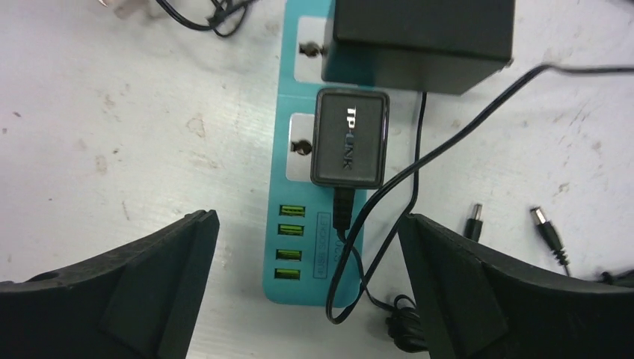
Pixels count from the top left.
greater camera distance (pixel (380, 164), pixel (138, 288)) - pixel (380, 164)
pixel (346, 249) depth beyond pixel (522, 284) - 2 inches
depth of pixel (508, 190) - 8 inches
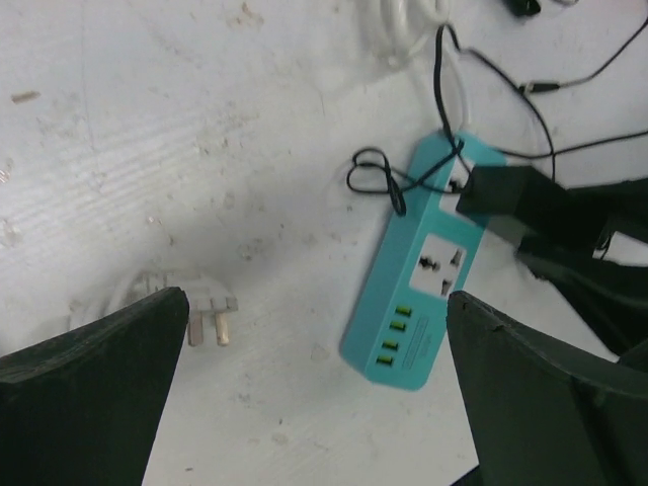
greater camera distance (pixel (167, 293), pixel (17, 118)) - pixel (17, 118)
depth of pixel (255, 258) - 10 inches
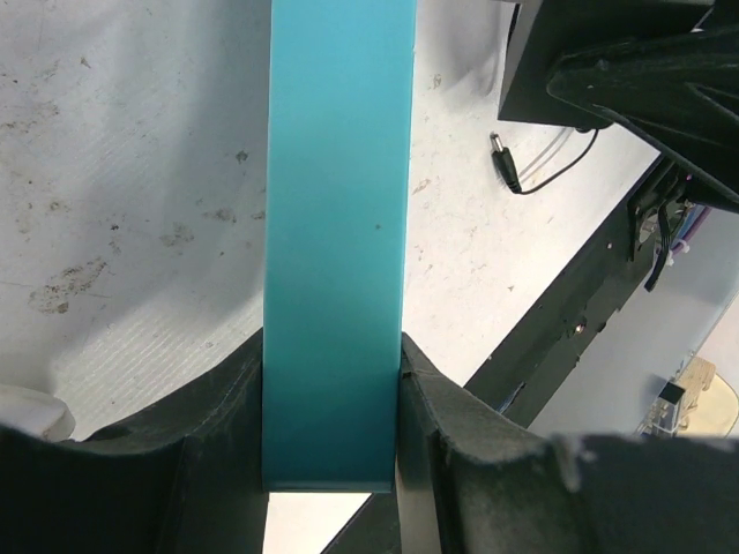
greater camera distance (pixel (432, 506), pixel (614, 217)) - pixel (614, 217)
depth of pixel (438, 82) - 8 inches
